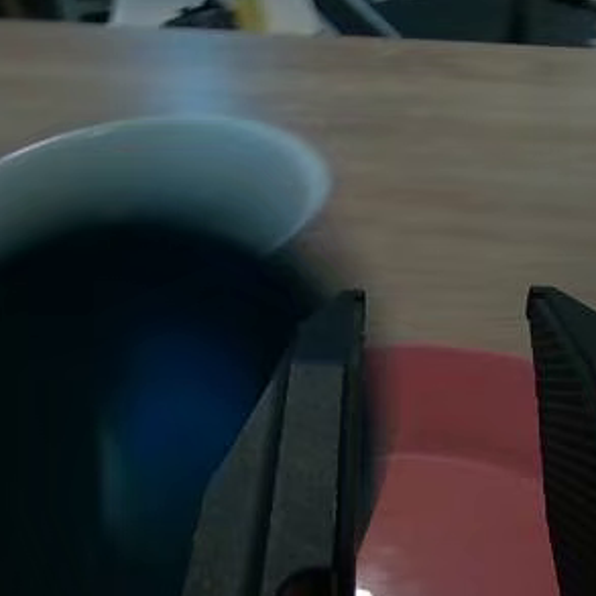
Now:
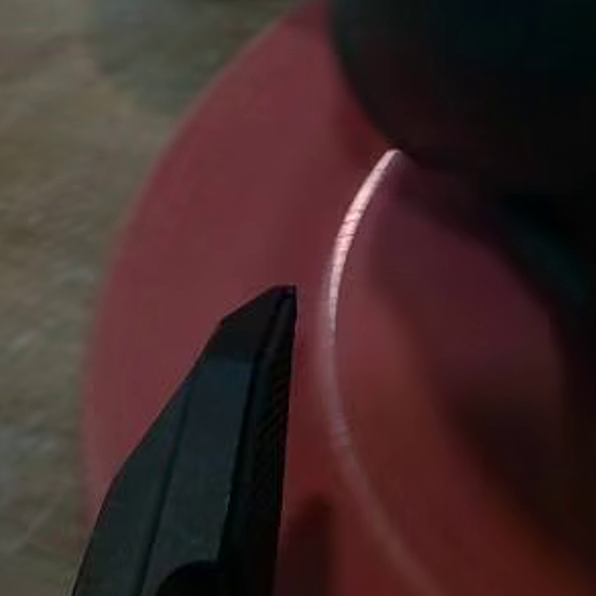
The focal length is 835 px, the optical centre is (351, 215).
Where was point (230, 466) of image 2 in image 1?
on the gripper
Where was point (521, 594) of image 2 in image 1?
out of view
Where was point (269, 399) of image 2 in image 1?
on the gripper
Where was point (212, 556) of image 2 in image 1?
on the gripper
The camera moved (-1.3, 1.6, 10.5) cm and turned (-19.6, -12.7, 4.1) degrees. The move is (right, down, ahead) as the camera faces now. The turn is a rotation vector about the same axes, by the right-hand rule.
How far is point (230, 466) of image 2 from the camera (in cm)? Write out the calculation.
In image 1: it moves with the camera, so can't triangulate
Estimated depth ≈ 7.4 cm
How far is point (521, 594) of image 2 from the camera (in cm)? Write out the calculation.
In image 1: out of view, so can't triangulate
Estimated depth ≈ 10.3 cm
